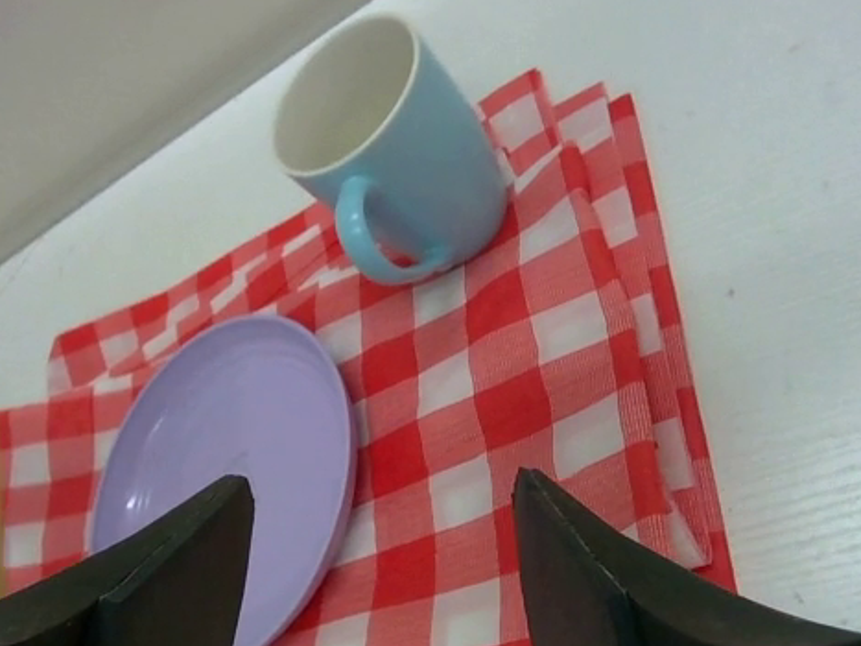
Does the mug fit in 6 inches of space side to side? -> Yes.
What distance separates the cloth located at (x=552, y=371) from the mug located at (x=395, y=141)? Answer in inches. Reply in plain English. -> The actual distance between the cloth and the mug is close to 4 inches.
longest dimension the mug
Answer in inches. Reply in plain English. -> The overall length of the mug works out to 5 inches.
